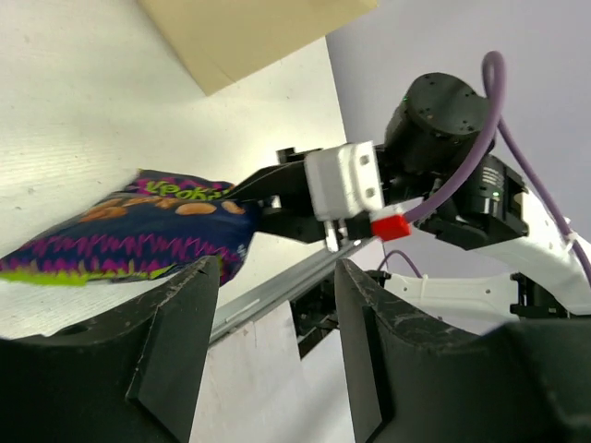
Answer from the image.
Which object lies further away from the lens, the spot at pixel (422, 227) or the spot at pixel (206, 369)? Answer: spot at pixel (206, 369)
Estimate the distance between the camera and the spot at pixel (347, 118). (in cm) Number only. Answer: 87.8
Given the spot at pixel (224, 402) and the spot at pixel (401, 235), return the one closer to the camera. Answer: spot at pixel (401, 235)
